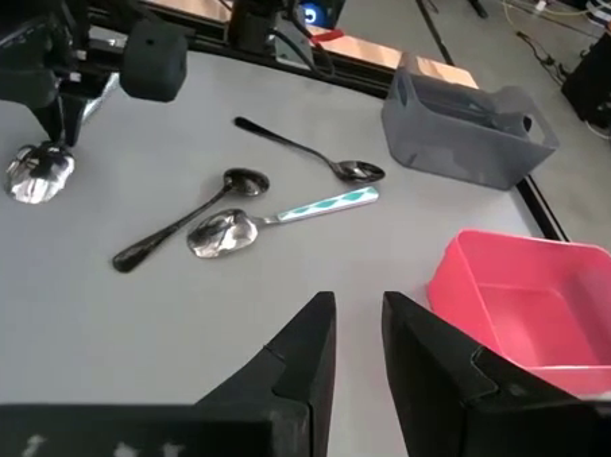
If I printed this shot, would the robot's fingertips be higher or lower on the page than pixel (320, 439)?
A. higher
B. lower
A
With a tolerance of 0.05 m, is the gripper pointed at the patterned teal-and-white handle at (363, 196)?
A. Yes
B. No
B
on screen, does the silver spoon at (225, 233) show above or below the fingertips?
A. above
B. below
A
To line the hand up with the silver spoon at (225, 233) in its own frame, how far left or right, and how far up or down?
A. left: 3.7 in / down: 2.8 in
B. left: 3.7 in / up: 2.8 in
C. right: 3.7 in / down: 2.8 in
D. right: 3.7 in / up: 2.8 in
A
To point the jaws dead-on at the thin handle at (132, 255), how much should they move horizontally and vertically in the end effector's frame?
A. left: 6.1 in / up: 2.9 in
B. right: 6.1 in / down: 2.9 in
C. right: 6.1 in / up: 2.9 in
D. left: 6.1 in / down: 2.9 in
D
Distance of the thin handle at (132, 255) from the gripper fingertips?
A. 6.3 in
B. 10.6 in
B
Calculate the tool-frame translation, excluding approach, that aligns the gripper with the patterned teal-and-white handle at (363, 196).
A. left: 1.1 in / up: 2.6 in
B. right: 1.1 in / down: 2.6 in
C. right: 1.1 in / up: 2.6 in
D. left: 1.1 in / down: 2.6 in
B
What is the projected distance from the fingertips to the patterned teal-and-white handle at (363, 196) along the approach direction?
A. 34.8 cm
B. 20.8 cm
A
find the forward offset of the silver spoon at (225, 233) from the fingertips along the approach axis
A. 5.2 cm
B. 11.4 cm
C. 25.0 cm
C
